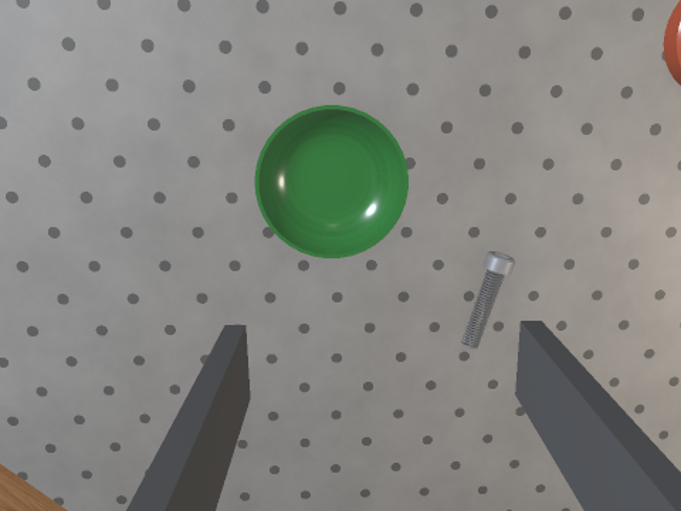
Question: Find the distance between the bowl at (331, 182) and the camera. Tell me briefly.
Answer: 461 mm from the camera.

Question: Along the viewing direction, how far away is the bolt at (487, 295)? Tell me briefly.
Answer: 480 mm, roughly.

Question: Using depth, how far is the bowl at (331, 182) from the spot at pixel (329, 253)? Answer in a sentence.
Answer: It's about 58 mm.

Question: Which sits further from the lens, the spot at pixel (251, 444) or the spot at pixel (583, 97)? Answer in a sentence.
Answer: The spot at pixel (251, 444) is the more distant one.

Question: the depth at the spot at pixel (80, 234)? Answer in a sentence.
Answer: It's roughly 468 mm from the lens.

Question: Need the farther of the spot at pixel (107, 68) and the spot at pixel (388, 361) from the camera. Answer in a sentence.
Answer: The spot at pixel (388, 361) is the farther one.

